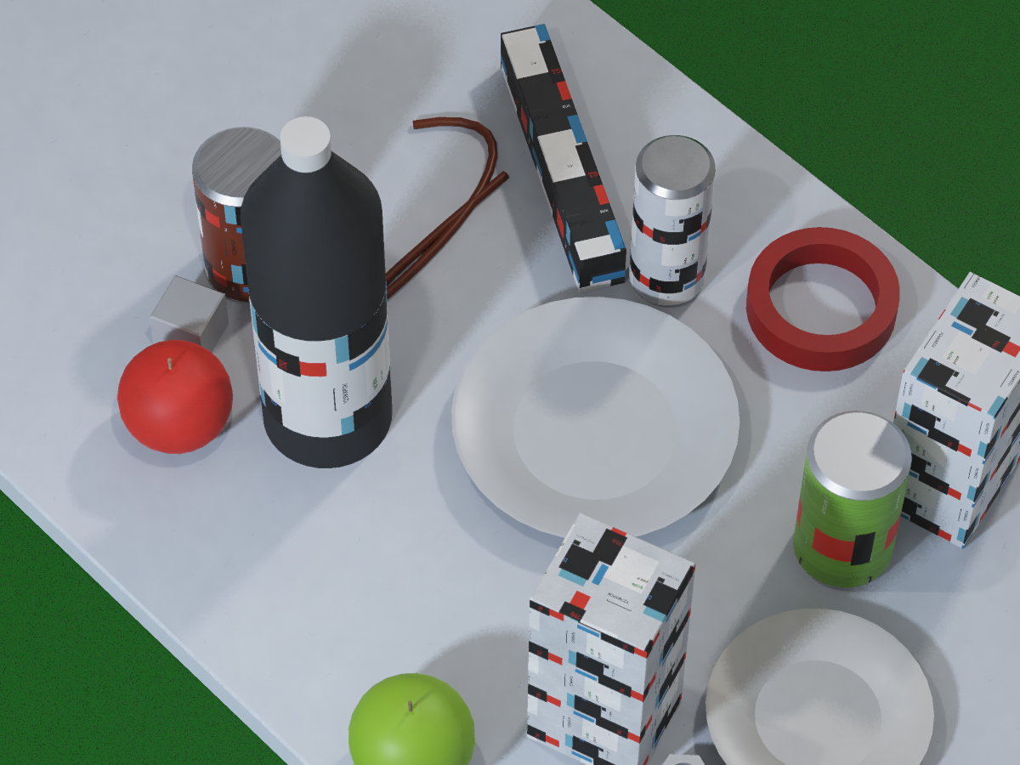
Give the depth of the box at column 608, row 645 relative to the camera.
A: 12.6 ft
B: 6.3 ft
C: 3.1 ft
B
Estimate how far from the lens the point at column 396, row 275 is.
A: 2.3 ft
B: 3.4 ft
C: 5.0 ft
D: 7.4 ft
D
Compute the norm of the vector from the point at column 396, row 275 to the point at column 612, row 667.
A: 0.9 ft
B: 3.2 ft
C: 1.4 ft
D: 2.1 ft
C
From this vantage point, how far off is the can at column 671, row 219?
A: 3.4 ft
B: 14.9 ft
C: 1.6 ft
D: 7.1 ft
D
